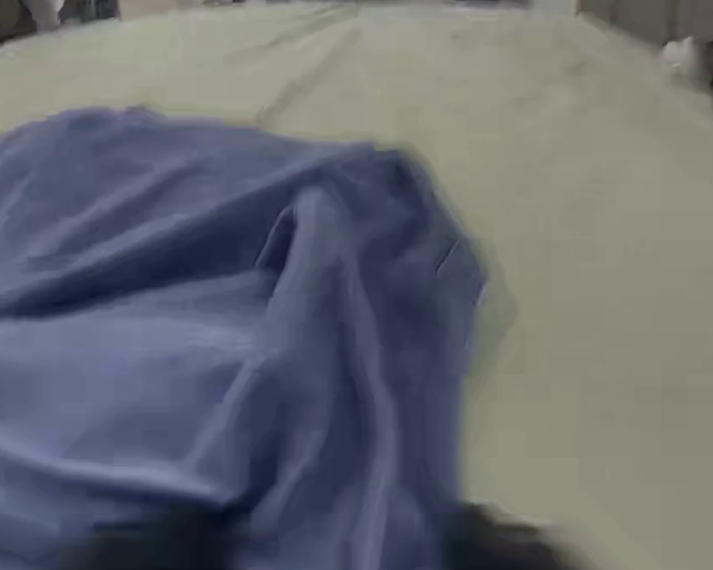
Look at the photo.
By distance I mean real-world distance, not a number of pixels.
Judging from the image, how far is pixel [138, 370] from pixel [173, 255]?
Approx. 0.060 m
Estimate depth: pixel [648, 543].
Approx. 0.112 m
Tell me how far into the scene pixel [138, 370] sits, measured from the camera.
Approx. 0.115 m
Range to pixel [79, 504]?
Approx. 0.092 m
What is the distance between pixel [648, 543] and pixel [537, 114], measured point to point?
Approx. 0.328 m
What distance separates pixel [173, 255] from the camera?
Approx. 0.165 m
How far into the scene is pixel [537, 114], counting from the camera?
Approx. 0.357 m
